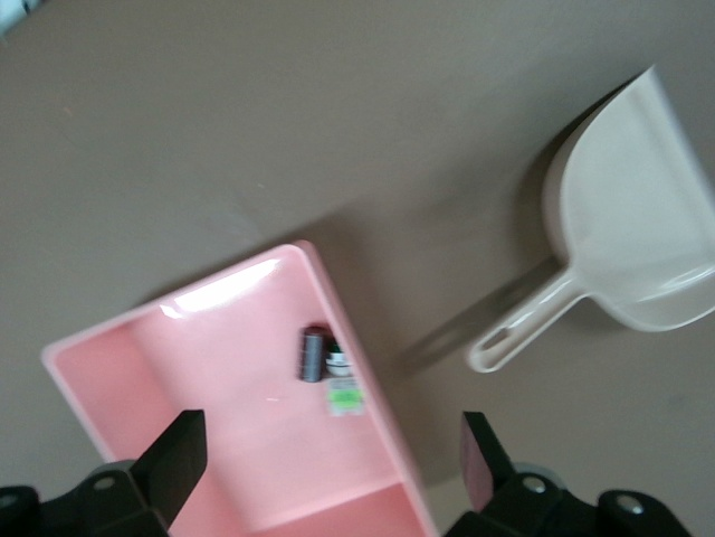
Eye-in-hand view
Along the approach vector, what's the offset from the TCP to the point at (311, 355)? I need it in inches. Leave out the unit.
10.3

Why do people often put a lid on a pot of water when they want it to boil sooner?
The lid traps heat and steam, so the water warms up faster.

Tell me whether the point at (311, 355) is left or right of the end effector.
left

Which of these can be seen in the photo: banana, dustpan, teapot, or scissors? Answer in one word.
Dustpan

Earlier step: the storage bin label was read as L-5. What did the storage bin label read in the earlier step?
The storage bin label read L-5.

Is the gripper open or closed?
The gripper is open, with its two fingers set wide apart.

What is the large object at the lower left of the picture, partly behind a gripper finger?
It is a pink plastic tray with a few small items inside.

